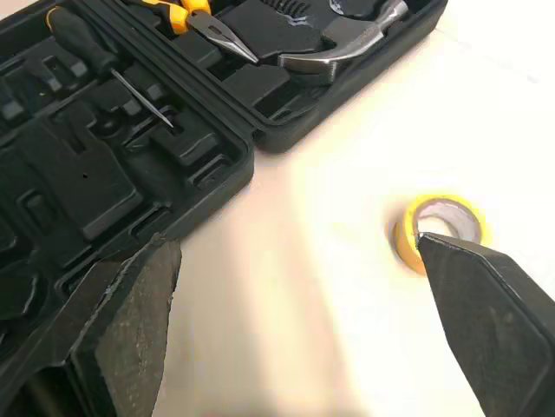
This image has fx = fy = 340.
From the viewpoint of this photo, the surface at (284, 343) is 0.17 meters away.
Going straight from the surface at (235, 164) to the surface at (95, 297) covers 0.14 meters.
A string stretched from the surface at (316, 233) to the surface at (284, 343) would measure 0.06 meters.
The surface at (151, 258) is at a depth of 0.08 meters.
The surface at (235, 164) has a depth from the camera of 0.19 meters.
